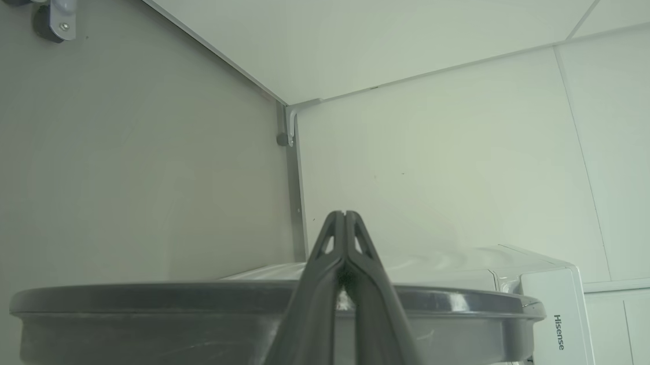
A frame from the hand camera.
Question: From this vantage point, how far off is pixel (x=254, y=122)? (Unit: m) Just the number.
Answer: 1.16

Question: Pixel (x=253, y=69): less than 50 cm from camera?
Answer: Nope

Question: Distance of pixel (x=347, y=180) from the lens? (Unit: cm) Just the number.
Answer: 117

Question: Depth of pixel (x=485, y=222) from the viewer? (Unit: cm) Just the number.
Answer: 93

